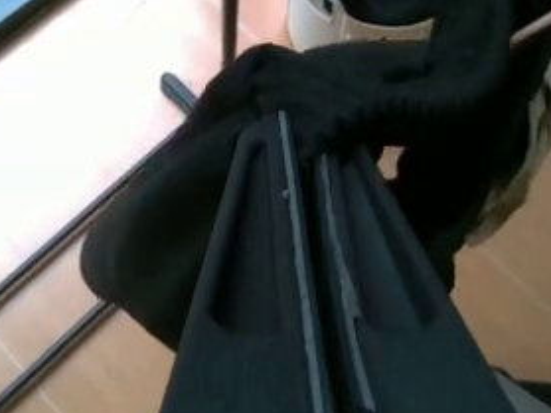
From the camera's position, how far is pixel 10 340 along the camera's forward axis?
125.1cm

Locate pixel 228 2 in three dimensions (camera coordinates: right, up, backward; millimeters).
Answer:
(-62, 268, -833)

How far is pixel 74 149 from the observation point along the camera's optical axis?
1366 millimetres

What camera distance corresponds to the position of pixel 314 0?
1145 millimetres

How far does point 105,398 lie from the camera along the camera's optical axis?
124.3 centimetres

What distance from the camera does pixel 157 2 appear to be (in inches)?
58.19

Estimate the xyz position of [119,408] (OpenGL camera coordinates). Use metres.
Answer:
(-0.298, -0.383, -1.241)

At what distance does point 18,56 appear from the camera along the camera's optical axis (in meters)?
1.421

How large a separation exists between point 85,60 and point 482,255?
0.964 metres

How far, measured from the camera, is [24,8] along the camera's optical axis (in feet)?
4.606

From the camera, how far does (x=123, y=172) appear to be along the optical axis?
4.415 feet

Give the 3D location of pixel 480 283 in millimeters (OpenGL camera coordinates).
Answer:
(423, -158, -1355)

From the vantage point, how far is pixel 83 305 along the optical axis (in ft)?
4.178
